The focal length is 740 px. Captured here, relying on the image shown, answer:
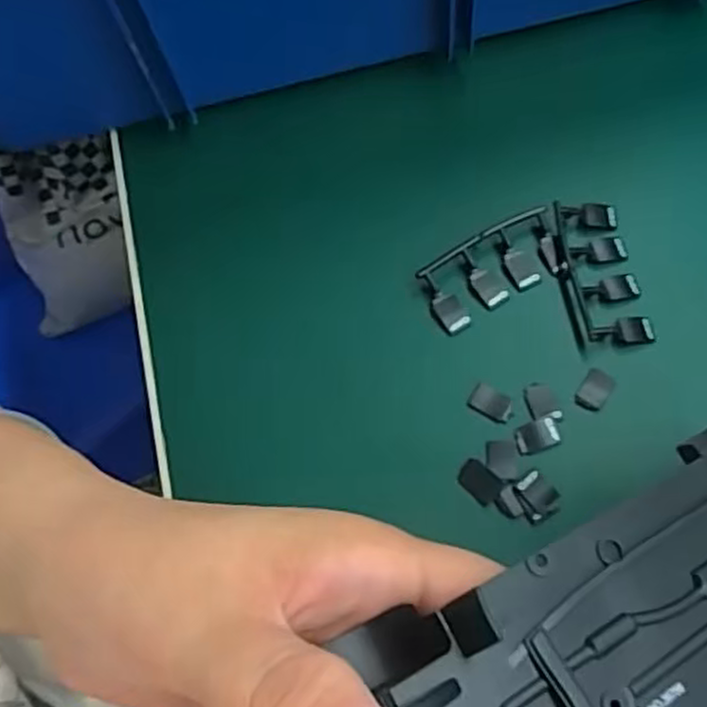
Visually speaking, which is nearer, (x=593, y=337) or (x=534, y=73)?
(x=593, y=337)

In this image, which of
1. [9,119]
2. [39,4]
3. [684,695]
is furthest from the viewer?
[9,119]

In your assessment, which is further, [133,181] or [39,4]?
[133,181]

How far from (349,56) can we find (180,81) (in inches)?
2.88

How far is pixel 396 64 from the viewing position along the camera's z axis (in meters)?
0.34

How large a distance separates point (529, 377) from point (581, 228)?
71 millimetres

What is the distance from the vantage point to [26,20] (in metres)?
0.28

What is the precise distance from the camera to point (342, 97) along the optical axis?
344mm

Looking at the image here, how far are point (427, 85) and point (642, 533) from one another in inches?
9.63

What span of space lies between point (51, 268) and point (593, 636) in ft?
3.59

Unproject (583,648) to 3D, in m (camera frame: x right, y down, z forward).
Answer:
(0.048, 0.062, 0.149)

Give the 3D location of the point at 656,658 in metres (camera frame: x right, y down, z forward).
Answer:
(0.066, 0.066, 0.152)

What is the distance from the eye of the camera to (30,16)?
27.7cm

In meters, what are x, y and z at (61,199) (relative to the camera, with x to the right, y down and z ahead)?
(-0.402, -0.216, 1.105)

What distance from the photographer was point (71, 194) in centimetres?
108.9

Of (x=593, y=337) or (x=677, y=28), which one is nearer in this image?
(x=593, y=337)

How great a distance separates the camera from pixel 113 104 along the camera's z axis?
328mm

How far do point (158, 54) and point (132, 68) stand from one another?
0.02 metres

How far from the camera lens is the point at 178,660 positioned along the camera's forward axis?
136mm

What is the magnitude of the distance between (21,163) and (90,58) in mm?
832

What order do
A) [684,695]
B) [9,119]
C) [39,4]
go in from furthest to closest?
[9,119] > [39,4] > [684,695]

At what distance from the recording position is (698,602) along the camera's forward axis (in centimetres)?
16.0

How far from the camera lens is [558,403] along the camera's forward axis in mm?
278
